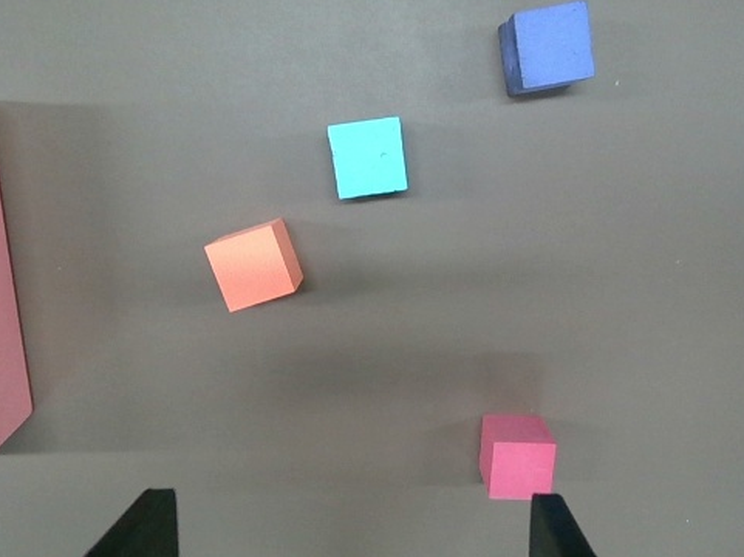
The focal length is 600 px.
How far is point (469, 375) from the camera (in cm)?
59.4
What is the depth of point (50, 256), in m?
0.558
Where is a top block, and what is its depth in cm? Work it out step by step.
Position in the image: (546, 44)
Opposite edges: (540, 9), (553, 88)
Size in the image = sqrt((553 - 540)^2 + (88 - 9)^2) = 80 px
True size: about 6.1 cm
Depth = focal length * true size / size in the image = 600 * 6.1 / 80 = 45.8 cm
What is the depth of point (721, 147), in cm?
55.0
